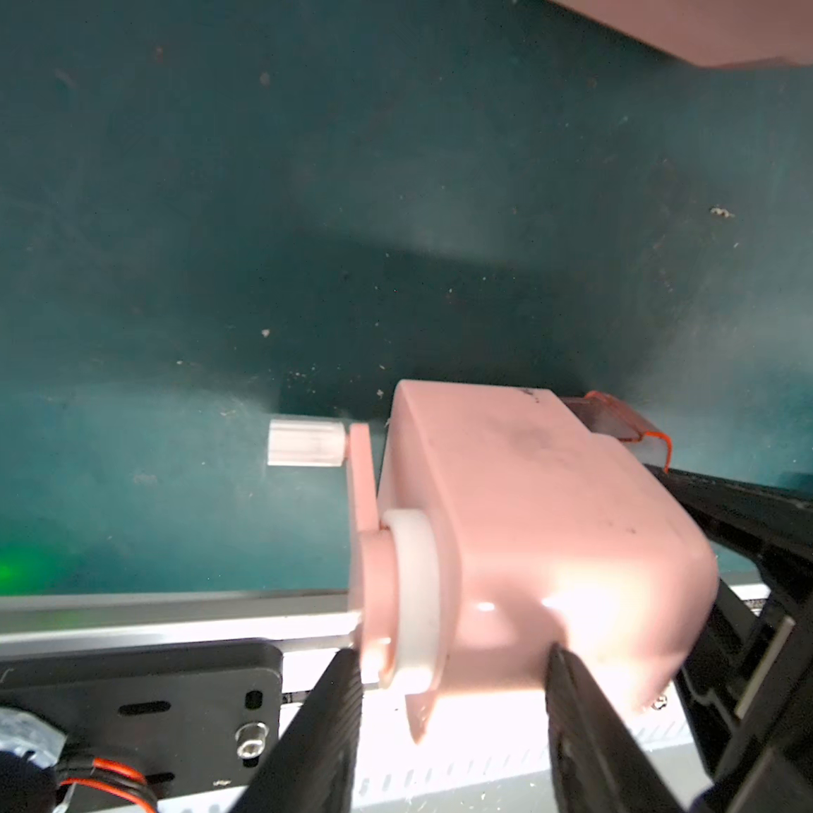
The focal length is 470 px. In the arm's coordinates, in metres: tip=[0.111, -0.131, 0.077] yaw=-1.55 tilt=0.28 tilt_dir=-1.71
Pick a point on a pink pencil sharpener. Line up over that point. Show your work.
Pink pencil sharpener: at (533, 542)
Spot straight below the gripper: (457, 682)
Error right in the picture: about 0.016 m
Error up in the picture: about 0.029 m
Picture right, in the arm's axes = (cos(yaw), sin(yaw)) = (cos(-1.55), sin(-1.55)) = (0.021, -1.000)
Picture up, in the arm's axes = (-sin(yaw), cos(yaw)) = (1.000, 0.021)
Move = error right * picture right + error up * picture up = 0.016 * (0.021, -1.000) + 0.029 * (1.000, 0.021) = (0.029, -0.015) m
Target = tip + move = (0.111, -0.131) + (0.029, -0.015) = (0.140, -0.146) m
Distance to move = sqrt(0.029^2 + (-0.015)^2) = 0.033 m
Already lined up (within 0.02 m)? 0.033 >= 0.02, so no
